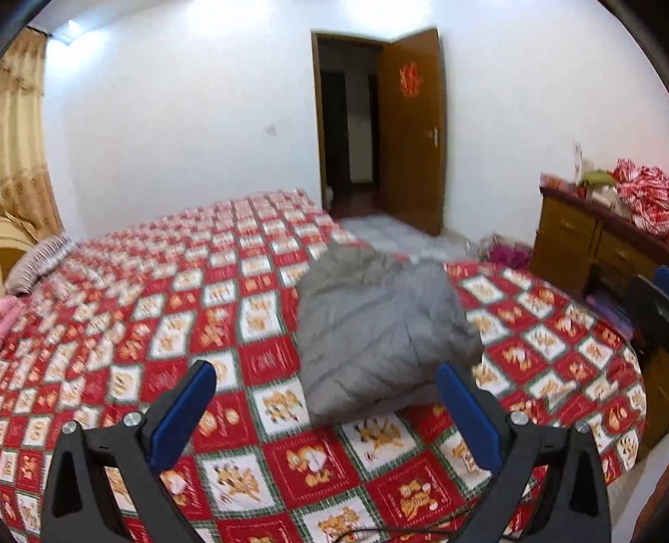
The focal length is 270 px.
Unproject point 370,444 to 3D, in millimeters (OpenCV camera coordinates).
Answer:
(43, 194, 251)

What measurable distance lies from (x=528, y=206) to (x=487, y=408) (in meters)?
2.095

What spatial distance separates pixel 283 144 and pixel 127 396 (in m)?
2.378

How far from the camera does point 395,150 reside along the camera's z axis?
2782 millimetres

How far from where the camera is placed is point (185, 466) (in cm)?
20.9

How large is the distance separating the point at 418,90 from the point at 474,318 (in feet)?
8.432

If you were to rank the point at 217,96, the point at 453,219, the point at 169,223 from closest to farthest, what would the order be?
the point at 169,223, the point at 217,96, the point at 453,219

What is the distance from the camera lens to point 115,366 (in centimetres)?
34.3

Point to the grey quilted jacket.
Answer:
(382,334)

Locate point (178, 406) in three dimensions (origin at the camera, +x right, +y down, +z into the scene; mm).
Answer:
(-56, 48, 75)

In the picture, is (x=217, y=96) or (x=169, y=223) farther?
(x=217, y=96)

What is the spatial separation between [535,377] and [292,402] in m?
0.358

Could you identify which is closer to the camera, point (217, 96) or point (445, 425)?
point (445, 425)

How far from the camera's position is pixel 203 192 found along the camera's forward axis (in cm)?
213.2

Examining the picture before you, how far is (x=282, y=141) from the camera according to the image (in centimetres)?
221.0

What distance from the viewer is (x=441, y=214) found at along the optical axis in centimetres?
244.9

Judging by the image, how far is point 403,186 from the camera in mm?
2861

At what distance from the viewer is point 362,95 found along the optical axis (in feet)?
11.822
